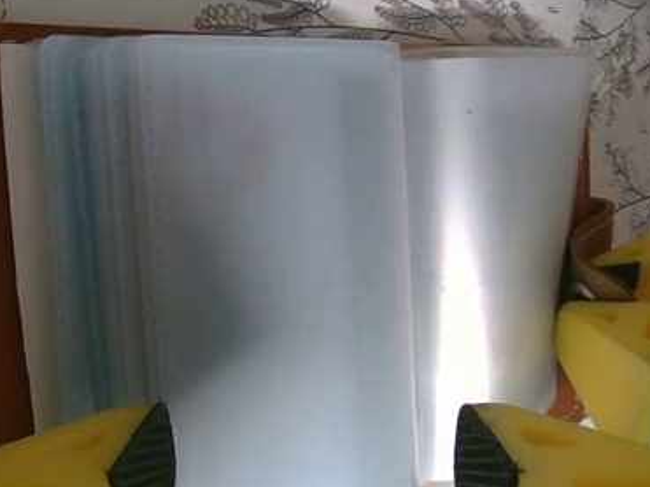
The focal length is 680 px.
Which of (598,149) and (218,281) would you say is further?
(598,149)

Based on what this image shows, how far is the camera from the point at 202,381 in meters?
0.107

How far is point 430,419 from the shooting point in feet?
0.486

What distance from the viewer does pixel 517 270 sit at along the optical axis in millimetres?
156

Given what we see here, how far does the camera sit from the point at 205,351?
0.351ft

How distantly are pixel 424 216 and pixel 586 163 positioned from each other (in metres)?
0.076

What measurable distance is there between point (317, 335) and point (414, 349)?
0.028 metres

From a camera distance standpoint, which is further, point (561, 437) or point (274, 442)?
point (274, 442)

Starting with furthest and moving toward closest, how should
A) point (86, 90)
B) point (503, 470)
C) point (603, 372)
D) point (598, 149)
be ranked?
1. point (598, 149)
2. point (603, 372)
3. point (86, 90)
4. point (503, 470)

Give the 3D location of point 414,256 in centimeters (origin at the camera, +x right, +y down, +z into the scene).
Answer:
(1.8, 0.2, 14.2)

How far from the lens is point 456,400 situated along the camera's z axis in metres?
0.151

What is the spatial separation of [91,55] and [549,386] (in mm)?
133

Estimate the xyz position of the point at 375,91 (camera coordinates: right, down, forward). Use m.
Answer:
(0.009, -0.028, 0.124)

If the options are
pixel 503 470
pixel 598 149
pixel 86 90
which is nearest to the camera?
pixel 503 470

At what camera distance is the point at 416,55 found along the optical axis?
13.9cm

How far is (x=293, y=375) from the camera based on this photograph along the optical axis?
0.117 m

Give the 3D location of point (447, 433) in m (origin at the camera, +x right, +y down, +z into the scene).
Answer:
(0.026, 0.040, 0.151)

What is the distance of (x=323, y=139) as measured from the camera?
11.6 centimetres

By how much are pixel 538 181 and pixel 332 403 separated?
0.236 ft

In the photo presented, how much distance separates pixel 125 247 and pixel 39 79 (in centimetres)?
2.7

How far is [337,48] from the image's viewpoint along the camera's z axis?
117mm

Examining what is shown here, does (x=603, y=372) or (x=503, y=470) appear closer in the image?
(x=503, y=470)

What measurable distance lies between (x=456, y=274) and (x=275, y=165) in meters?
0.054
